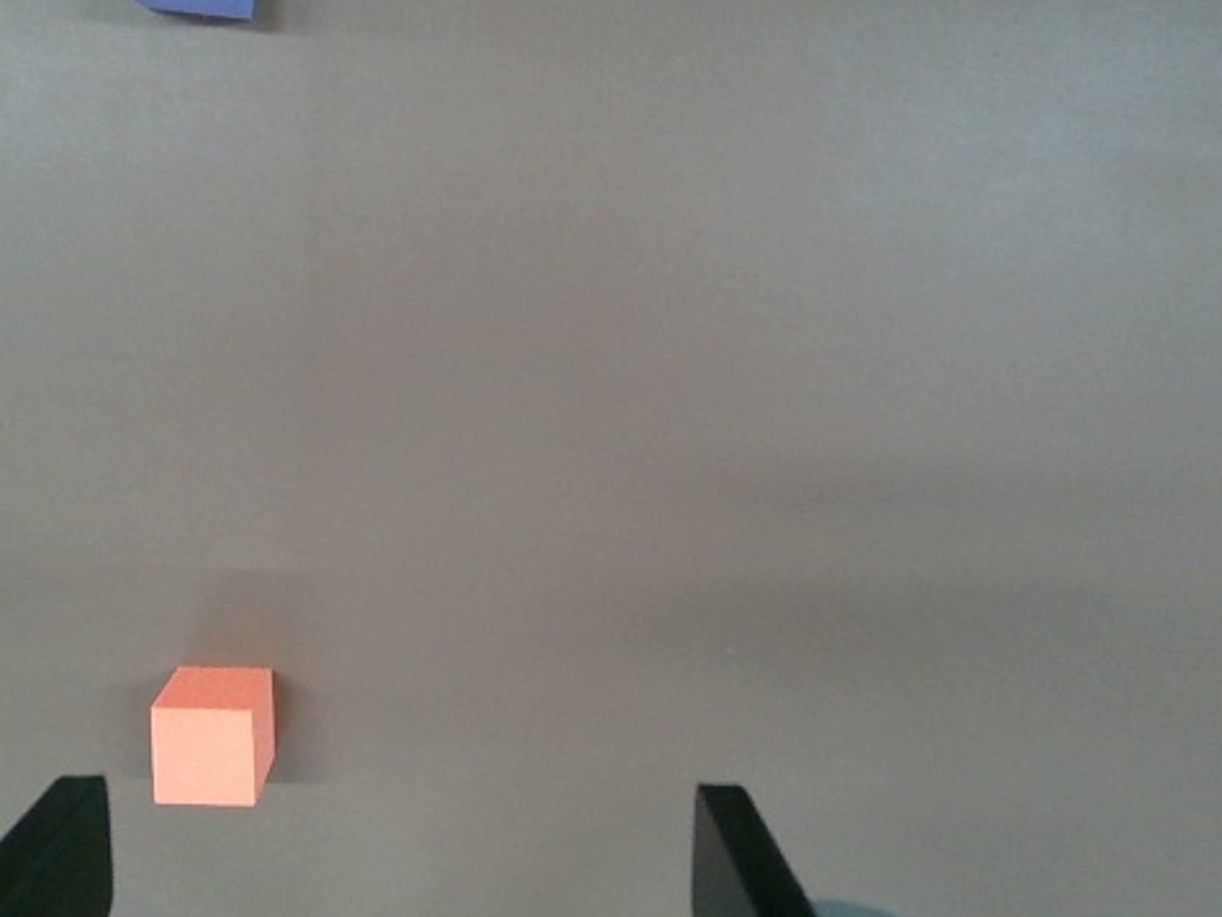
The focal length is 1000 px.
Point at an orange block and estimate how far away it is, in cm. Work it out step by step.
Location: (209, 712)
Edges: (213, 669), (213, 805)
Size in pixels = 805 - 669 = 136 px
Real size ≈ 8.1 cm
Distance = focal length × real size / size in pixels = 1000 × 8.1 / 136 = 59.6 cm
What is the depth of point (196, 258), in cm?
57.9
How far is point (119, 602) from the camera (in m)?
0.625
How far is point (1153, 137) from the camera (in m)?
0.570
